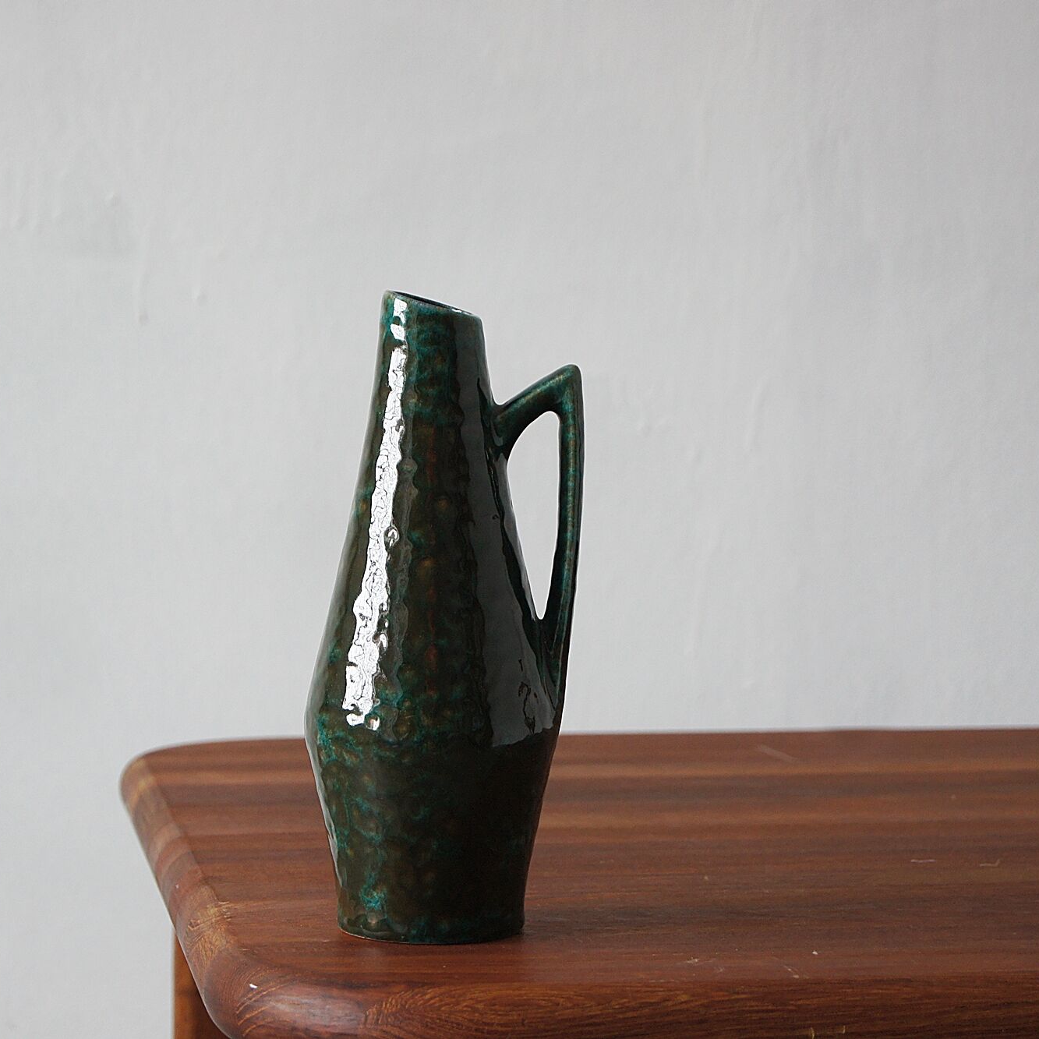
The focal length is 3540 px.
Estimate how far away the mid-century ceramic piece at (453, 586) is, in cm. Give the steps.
Opposite edges: (477, 317), (364, 937)
Real size ≈ 21.8 cm
Size in the image = sqrt((477 - 364)^2 + (937 - 317)^2) = 630 px
Depth = focal length * real size / size in the image = 3540 * 21.8 / 630 = 122.5 cm
